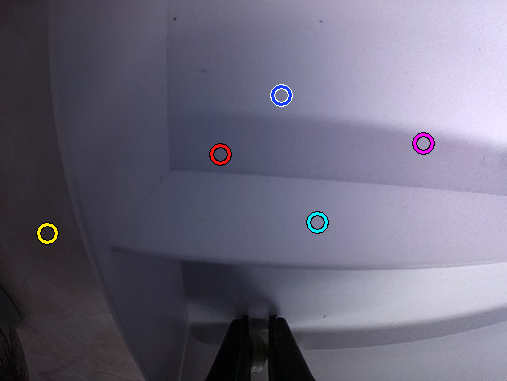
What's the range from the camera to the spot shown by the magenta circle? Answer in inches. 2.5 in
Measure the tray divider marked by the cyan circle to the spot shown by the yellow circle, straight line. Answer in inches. 3.8 in
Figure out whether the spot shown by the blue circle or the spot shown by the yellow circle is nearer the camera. the spot shown by the blue circle
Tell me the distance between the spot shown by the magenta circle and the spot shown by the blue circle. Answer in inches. 1.6 in
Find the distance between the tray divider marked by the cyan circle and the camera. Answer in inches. 2.1 in
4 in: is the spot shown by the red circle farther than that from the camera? no
